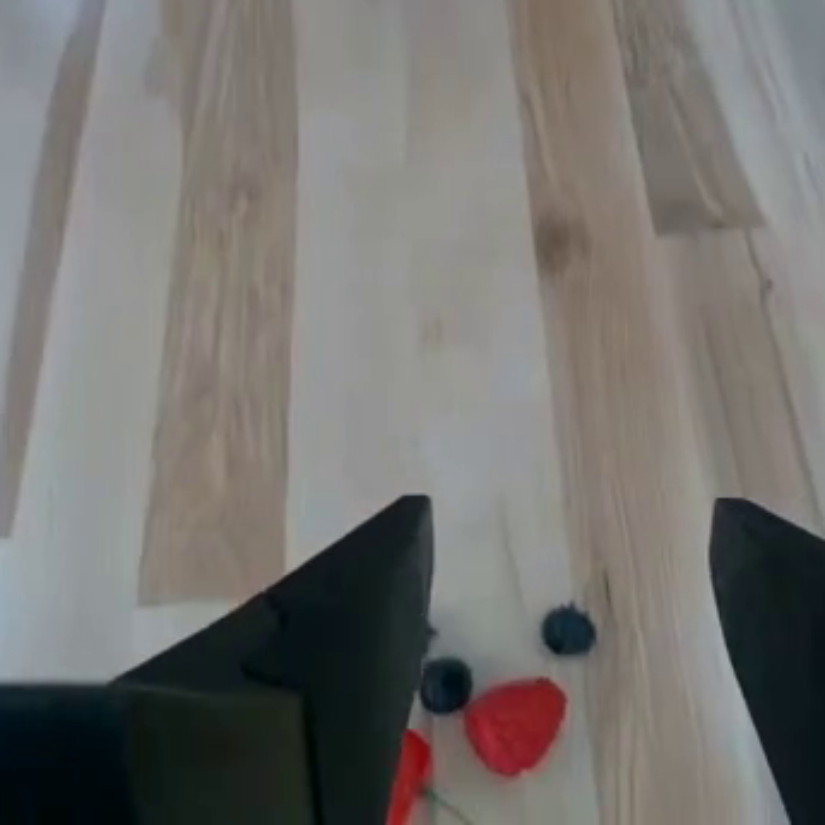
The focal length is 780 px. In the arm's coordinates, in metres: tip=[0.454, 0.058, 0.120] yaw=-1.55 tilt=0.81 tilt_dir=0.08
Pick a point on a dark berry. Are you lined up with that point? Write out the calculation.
Dark berry: pixel (571, 633)
Going straight down, the gripper lands at: (569, 646)
Error right in the image ≈ 0.000 m
Error up in the image ≈ 0.003 m
Image right, in the arm's axes = (cos(yaw), sin(yaw)) = (cos(-1.55), sin(-1.55)) = (0.021, -1.000)
Image up, in the arm's axes = (-sin(yaw), cos(yaw)) = (1.000, 0.021)
Move = error right × image right + error up × image up = 0.000 × (0.021, -1.000) + 0.003 × (1.000, 0.021) = (0.003, 0.000) m
Goal = tip + move = (0.454, 0.058) + (0.003, 0.000) = (0.457, 0.058) m
Distance to move = √(0.003² + 0.000²) = 0.003 m
Lined up (within 0.02 m)? 0.003 < 0.02, so yes
